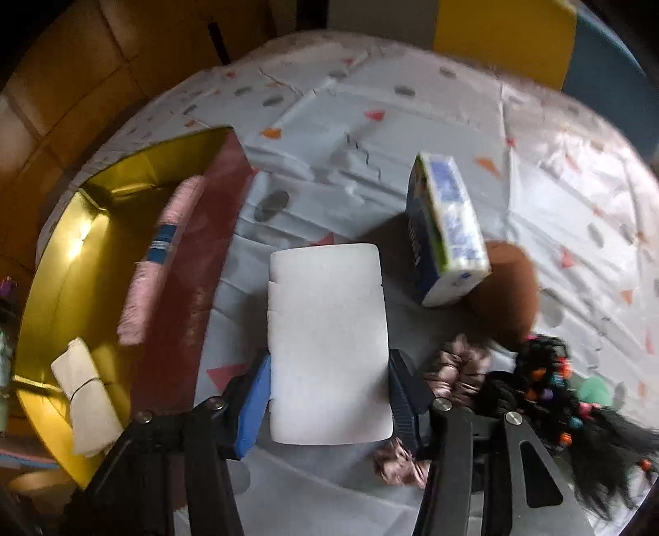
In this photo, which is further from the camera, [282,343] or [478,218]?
[478,218]

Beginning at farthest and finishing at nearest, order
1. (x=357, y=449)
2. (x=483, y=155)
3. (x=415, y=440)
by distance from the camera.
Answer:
(x=483, y=155), (x=357, y=449), (x=415, y=440)

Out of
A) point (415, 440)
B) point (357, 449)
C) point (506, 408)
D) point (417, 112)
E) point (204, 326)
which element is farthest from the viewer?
point (417, 112)

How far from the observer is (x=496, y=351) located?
12.8cm

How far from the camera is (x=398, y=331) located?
0.456 ft

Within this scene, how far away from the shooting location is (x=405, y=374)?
9.4 cm

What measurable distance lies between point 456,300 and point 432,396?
0.071 m

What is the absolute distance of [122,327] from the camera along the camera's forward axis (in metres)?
0.112

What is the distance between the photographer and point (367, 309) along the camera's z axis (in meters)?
0.115

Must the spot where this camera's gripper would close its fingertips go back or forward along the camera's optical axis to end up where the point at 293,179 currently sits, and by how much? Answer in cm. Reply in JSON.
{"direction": "forward", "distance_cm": 6.0}

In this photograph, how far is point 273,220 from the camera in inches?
6.85

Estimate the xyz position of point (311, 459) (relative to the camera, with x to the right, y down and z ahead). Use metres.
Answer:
(-0.009, 0.093, 0.116)

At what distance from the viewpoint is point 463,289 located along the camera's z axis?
0.114 meters

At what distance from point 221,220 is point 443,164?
0.141 metres

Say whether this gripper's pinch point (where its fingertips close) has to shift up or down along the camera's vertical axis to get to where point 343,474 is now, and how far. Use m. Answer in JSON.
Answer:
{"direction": "down", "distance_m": 0.065}

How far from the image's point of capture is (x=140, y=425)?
0.186 ft

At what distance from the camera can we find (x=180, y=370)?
0.119 metres

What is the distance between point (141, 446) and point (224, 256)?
136mm

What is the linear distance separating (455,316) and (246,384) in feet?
0.396

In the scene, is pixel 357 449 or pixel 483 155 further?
pixel 483 155

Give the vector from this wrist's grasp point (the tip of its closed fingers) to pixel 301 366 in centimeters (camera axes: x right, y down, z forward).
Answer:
(-1.2, -0.2, -2.2)

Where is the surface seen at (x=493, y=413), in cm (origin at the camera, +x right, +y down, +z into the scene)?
(7.9, 6.0, 9.1)

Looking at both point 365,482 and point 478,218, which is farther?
point 478,218

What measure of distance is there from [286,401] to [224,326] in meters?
0.069

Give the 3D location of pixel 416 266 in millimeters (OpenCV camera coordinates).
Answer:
(50, -13, 137)

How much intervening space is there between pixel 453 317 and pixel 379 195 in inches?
3.94

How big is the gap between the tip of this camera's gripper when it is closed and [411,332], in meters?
0.049
